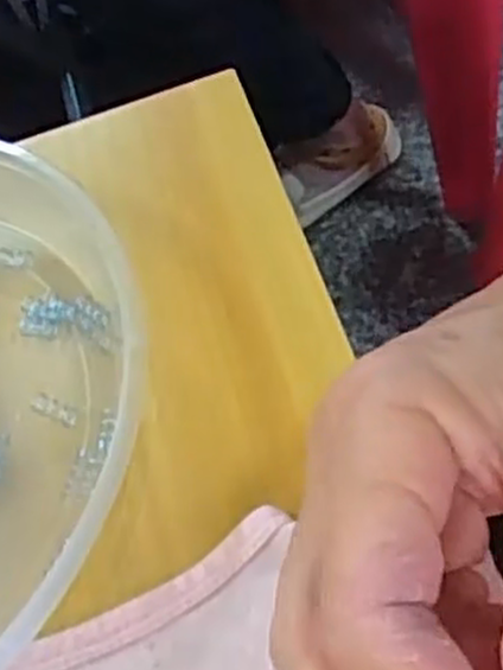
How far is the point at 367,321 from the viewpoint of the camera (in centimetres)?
93.4

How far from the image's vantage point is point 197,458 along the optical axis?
0.307 m

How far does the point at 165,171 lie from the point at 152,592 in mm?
165

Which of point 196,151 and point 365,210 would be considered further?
point 365,210

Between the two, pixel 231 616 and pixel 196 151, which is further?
pixel 196 151

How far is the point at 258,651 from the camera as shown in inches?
10.70

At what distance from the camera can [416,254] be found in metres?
0.959

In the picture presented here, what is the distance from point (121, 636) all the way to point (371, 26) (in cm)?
93.9

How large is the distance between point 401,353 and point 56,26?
0.946 meters

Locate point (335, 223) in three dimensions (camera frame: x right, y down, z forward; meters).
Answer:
(0.092, -0.123, 0.999)

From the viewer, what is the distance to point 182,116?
382 mm

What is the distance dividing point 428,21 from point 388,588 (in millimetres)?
710

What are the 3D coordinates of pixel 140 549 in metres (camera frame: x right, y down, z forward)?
(-0.034, 0.065, 0.298)

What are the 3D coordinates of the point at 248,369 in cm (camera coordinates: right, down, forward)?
(-0.1, 1.1, 32.3)

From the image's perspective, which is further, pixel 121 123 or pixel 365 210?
pixel 365 210

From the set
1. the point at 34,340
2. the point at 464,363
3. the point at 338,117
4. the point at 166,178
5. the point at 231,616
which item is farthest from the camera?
the point at 338,117

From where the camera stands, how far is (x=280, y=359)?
0.323m

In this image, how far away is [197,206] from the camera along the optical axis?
36.3 cm

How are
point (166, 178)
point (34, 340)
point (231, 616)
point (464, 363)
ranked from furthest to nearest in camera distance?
point (166, 178) > point (34, 340) > point (231, 616) > point (464, 363)

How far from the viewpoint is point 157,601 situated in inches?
11.23

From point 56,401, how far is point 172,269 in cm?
6.7

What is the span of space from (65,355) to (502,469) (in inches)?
7.22

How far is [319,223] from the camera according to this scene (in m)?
0.999
